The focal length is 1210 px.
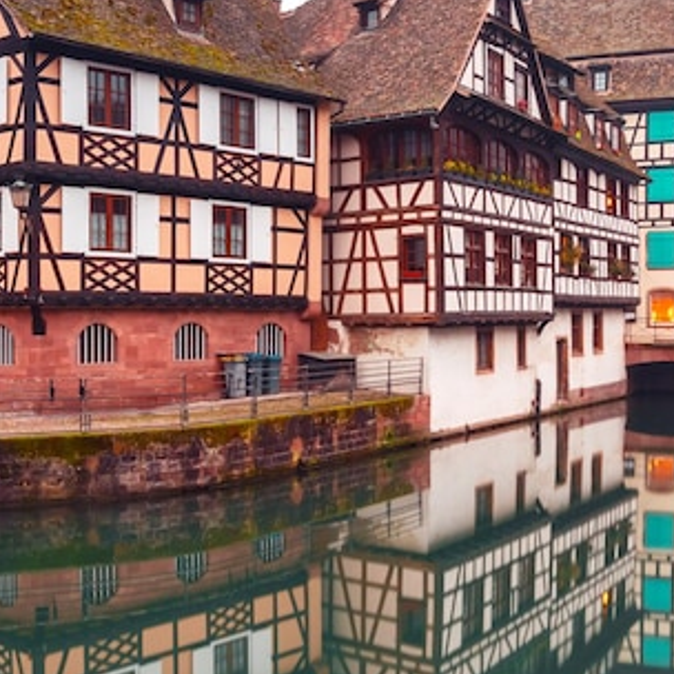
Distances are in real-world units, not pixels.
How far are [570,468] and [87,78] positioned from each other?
1338 cm

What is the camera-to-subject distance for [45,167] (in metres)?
23.5

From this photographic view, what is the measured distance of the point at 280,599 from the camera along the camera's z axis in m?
14.8

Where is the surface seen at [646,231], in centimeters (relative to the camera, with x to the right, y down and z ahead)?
(1274, -429, 5130)

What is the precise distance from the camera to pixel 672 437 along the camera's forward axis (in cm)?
3520

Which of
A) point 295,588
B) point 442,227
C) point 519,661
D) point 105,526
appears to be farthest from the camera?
point 442,227

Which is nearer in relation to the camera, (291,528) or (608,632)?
(608,632)

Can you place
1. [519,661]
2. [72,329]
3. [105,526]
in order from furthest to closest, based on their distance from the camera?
[72,329]
[105,526]
[519,661]

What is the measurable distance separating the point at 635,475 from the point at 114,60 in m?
14.2

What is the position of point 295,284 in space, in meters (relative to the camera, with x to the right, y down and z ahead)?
(-0.99, -1.22, 29.10)

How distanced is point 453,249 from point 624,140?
20.3m

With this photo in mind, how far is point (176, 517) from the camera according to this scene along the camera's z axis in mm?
19324

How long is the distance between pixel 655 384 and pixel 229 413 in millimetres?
32708

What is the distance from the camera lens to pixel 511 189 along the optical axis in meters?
33.8

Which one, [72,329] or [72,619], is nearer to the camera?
[72,619]

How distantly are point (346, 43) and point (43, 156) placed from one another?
1258 centimetres

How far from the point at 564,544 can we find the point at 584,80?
3531cm

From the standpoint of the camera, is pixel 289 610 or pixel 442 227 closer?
pixel 289 610

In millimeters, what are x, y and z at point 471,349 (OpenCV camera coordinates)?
(3539, 344, 32430)

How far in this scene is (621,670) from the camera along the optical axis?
12.5 meters

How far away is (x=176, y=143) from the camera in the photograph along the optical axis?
84.9 ft

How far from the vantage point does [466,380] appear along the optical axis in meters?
32.3

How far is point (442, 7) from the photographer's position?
106 ft
